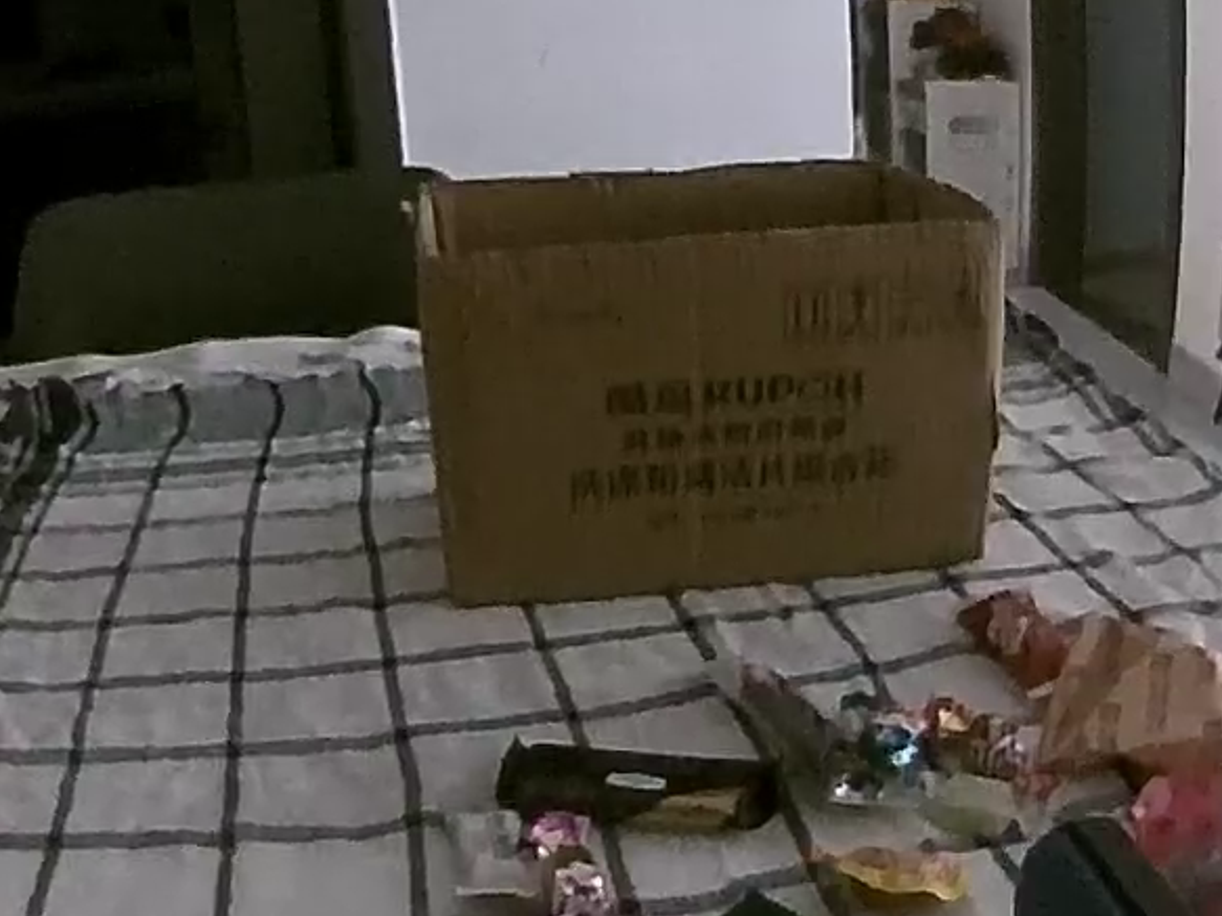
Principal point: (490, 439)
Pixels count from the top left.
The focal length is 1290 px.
Using the camera axes x forward, y left, z up, what are the x, y, z coordinates of the long black glossy bar in cm?
Answer:
[38.7, -4.8, -10.1]
